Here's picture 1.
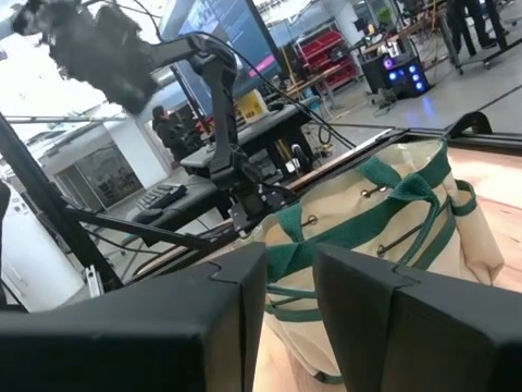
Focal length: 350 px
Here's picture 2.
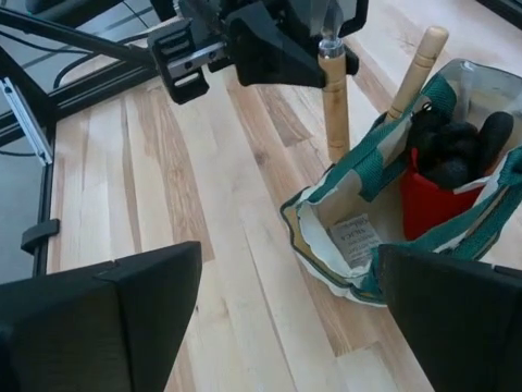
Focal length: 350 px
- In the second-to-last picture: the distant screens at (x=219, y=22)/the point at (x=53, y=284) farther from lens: the point at (x=53, y=284)
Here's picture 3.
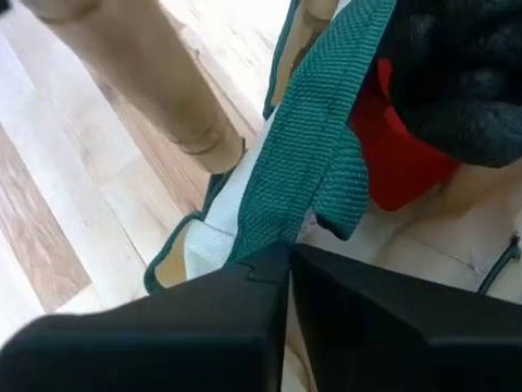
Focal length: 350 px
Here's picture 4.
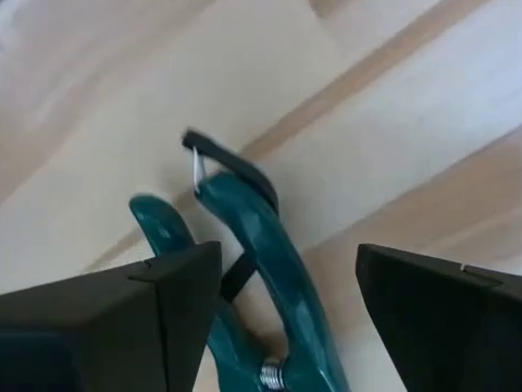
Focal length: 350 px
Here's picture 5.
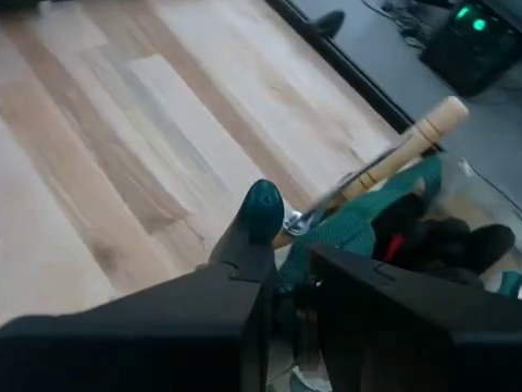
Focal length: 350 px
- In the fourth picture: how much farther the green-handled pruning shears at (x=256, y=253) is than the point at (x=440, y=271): 3 cm
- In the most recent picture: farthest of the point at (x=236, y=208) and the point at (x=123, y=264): the point at (x=236, y=208)
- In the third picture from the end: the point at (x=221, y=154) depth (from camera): 10 cm
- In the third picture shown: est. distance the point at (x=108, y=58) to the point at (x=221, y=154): 4 cm
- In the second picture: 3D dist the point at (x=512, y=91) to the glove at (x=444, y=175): 8 cm
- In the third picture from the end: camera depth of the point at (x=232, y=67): 26 cm
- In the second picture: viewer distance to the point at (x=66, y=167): 58 cm
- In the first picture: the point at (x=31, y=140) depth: 437 cm
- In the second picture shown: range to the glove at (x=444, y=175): 27 cm
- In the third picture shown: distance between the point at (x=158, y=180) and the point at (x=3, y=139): 15 cm
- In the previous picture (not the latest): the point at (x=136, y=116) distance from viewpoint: 13 cm
